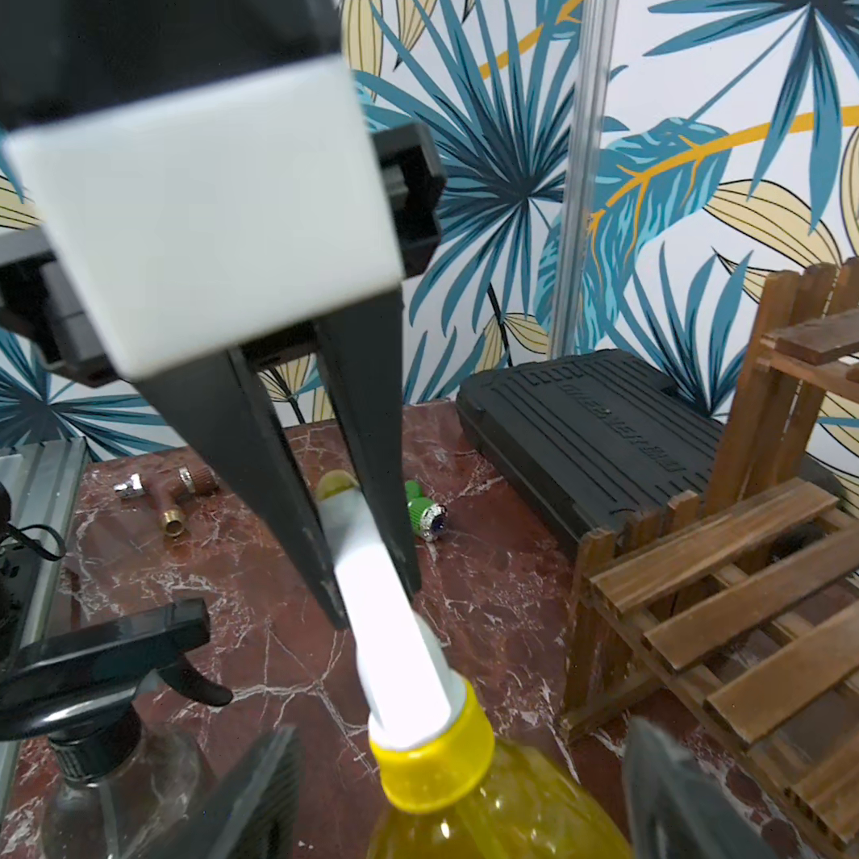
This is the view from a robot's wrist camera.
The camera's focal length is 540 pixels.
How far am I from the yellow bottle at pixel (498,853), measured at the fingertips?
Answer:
59 mm.
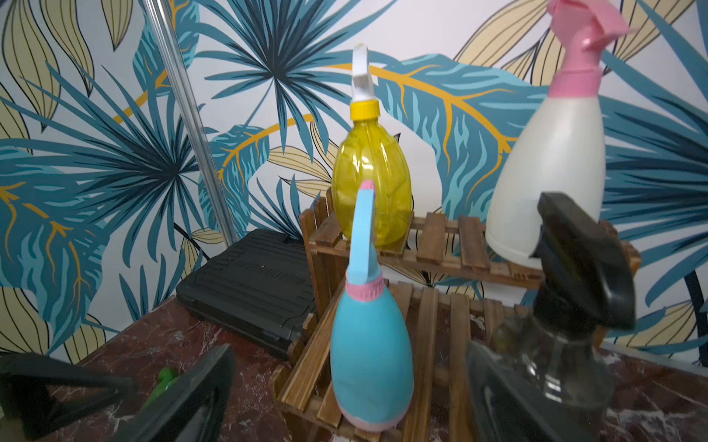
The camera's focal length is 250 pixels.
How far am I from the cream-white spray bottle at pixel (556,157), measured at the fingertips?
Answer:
216 mm.
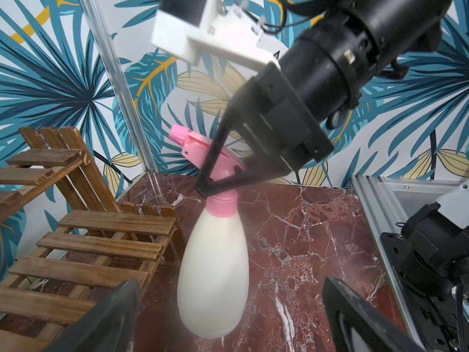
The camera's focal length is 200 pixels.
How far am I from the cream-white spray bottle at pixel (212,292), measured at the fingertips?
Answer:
116 mm.
